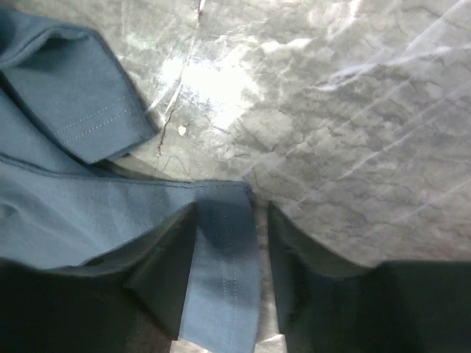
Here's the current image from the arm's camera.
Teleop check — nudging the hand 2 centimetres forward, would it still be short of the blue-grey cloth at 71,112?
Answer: Yep
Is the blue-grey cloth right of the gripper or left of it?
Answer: Left
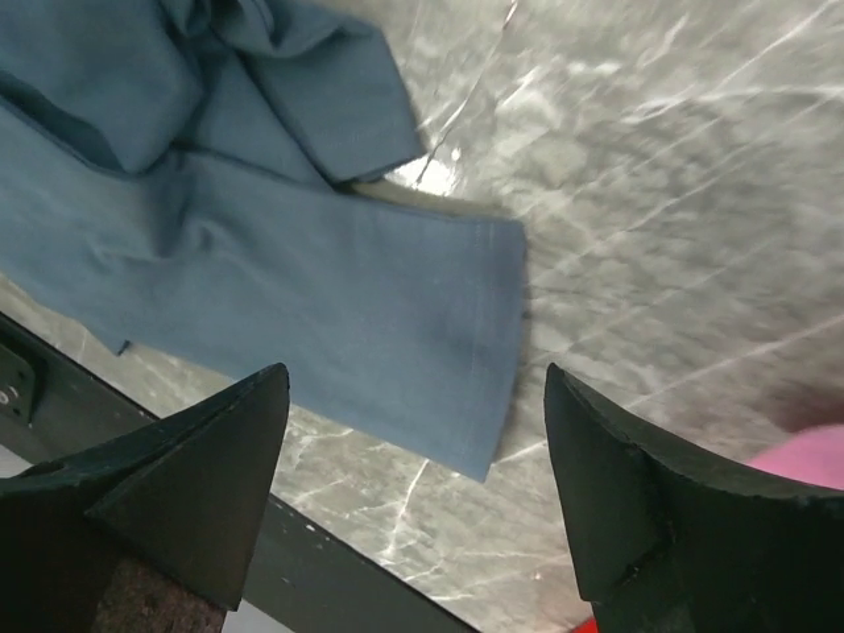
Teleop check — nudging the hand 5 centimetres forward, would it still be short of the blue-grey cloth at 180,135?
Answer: Yep
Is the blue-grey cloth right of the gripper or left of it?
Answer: Left
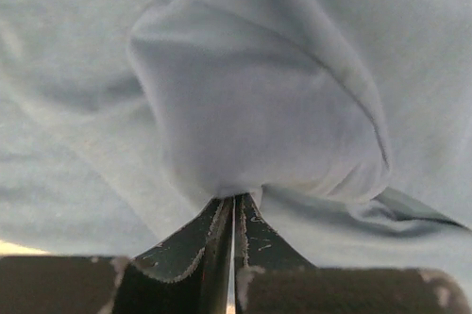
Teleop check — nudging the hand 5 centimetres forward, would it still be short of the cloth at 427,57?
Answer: Yep
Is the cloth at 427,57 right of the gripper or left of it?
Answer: Right
